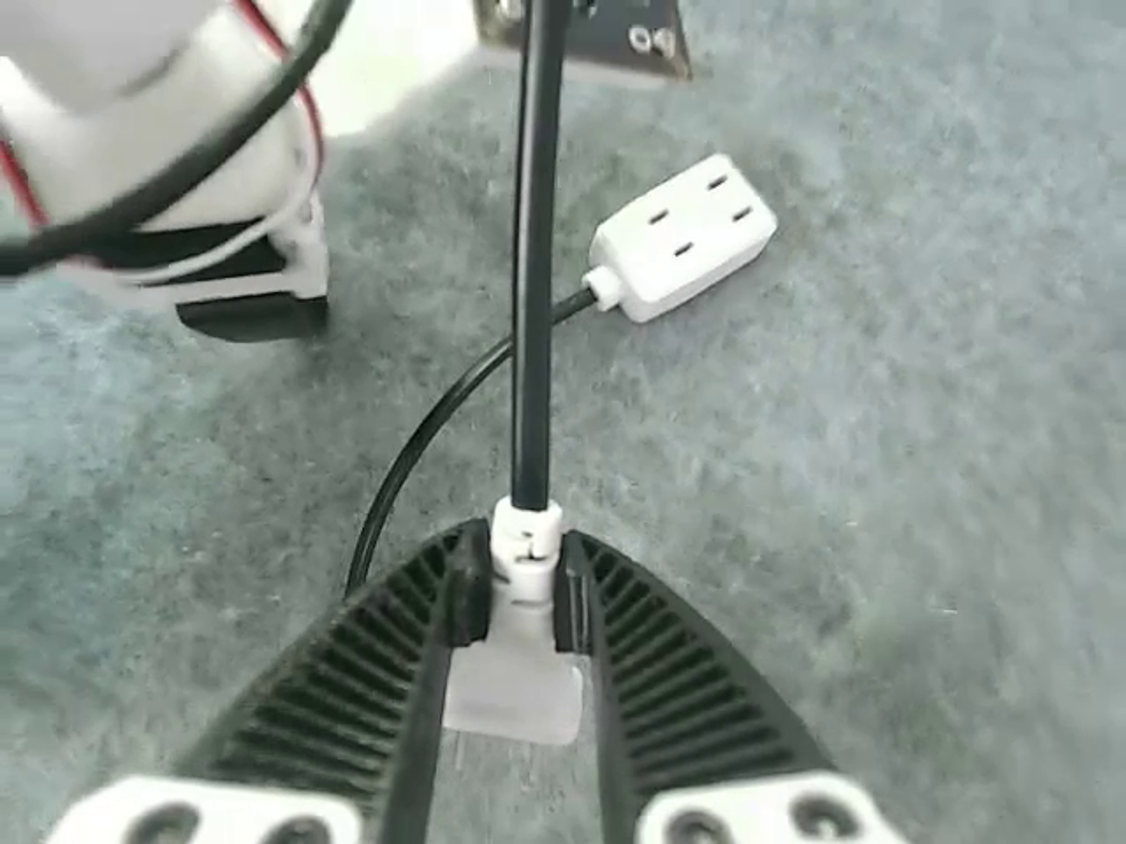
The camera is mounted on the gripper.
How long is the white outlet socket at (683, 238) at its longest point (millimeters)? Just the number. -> 49
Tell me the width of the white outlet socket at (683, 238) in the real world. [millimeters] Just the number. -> 32
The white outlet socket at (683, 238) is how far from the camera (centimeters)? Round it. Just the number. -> 22
